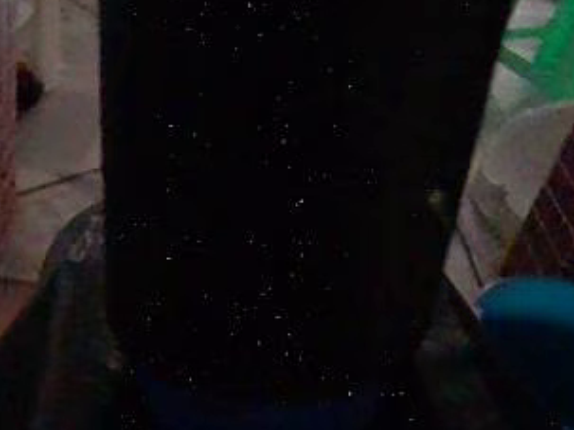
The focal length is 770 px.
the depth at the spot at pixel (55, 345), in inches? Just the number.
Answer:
2.4
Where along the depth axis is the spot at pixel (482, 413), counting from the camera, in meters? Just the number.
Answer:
0.065
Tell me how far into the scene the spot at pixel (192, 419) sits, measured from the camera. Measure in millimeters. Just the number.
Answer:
63
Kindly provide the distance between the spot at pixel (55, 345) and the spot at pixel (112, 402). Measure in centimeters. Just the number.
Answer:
0.7
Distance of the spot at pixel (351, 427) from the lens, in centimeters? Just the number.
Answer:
6.6
